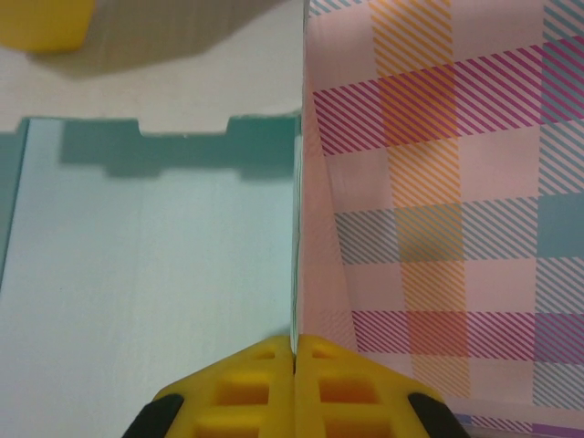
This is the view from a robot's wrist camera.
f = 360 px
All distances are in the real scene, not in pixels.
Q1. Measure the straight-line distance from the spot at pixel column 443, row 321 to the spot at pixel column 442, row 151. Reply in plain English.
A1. The real-world distance between the spot at pixel column 443, row 321 and the spot at pixel column 442, row 151 is approximately 11 inches.

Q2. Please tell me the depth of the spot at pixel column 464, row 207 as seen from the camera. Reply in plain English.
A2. Along the camera's viewing axis, the spot at pixel column 464, row 207 is 19 inches out.

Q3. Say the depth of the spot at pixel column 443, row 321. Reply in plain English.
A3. From the viewpoint of this photo, the spot at pixel column 443, row 321 is 22 inches away.

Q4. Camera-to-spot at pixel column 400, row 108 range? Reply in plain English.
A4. The depth of the spot at pixel column 400, row 108 is 18 inches.

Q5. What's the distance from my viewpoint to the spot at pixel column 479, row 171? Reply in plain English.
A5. The spot at pixel column 479, row 171 sits 18 inches from the camera.

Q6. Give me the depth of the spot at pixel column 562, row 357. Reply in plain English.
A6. In this image, the depth of the spot at pixel column 562, row 357 is roughly 21 inches.

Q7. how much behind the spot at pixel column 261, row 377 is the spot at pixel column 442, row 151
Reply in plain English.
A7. Taking the spot at pixel column 261, row 377 as the reference, the spot at pixel column 442, row 151 is farther away by 15 inches.

